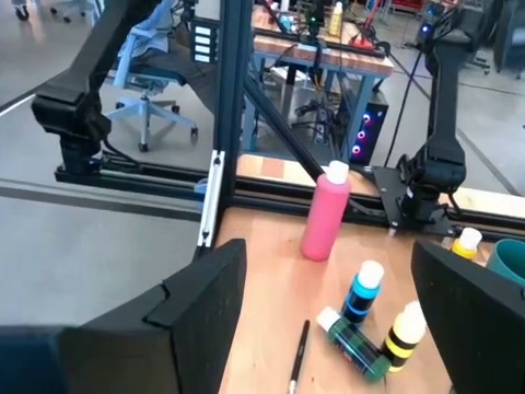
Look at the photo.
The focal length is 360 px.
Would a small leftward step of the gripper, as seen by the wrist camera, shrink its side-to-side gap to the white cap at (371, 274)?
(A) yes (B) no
B
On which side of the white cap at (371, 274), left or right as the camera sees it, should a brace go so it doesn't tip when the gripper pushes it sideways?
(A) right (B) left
A
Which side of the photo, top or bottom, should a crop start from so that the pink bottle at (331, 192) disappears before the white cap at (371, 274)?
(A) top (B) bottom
A
